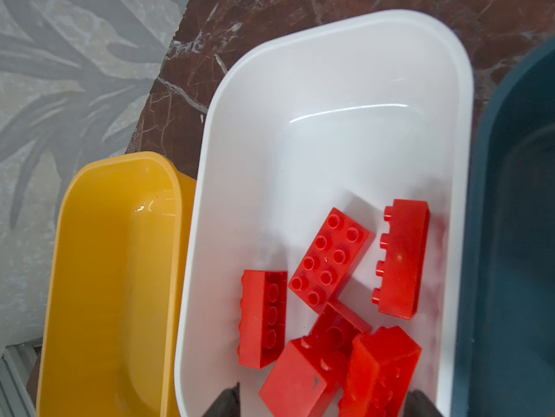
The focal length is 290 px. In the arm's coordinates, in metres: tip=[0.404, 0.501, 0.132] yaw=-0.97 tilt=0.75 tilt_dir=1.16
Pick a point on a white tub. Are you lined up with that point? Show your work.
White tub: at (341, 119)
Going straight down, the gripper lands at: (368, 359)
Offset right in the image ≈ -0.028 m
Offset up in the image ≈ 0.154 m
Image right, in the arm's axes = (cos(yaw), sin(yaw)) = (cos(-0.97), sin(-0.97)) = (0.565, -0.825)
Image up, in the arm's axes = (-sin(yaw), cos(yaw)) = (0.825, 0.565)
Move = offset right × image right + offset up × image up = -0.028 × (0.565, -0.825) + 0.154 × (0.825, 0.565) = (0.111, 0.110) m
Target = tip + move = (0.404, 0.501) + (0.111, 0.110) = (0.515, 0.611) m
Length of the move = √(0.111² + 0.110²) = 0.156 m
Lined up (within 0.02 m)? 0.156 ≥ 0.02, so no
